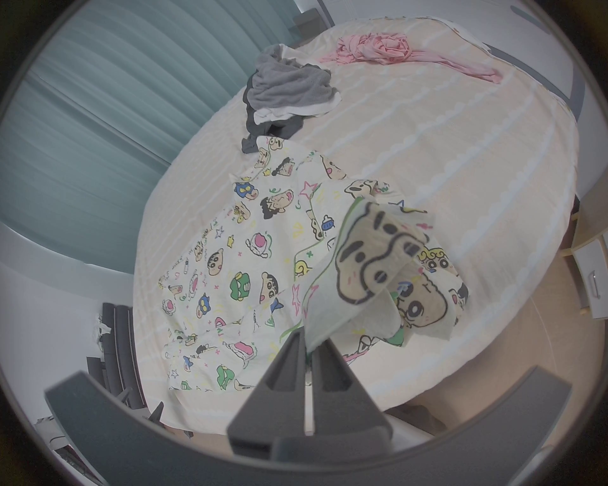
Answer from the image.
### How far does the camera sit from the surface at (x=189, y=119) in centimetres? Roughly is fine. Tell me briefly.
The surface at (x=189, y=119) sits about 92 centimetres away.

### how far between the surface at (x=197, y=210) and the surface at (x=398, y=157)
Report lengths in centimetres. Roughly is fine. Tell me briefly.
Somewhere around 49 centimetres.

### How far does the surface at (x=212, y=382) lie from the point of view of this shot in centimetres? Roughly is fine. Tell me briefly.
20 centimetres, roughly.

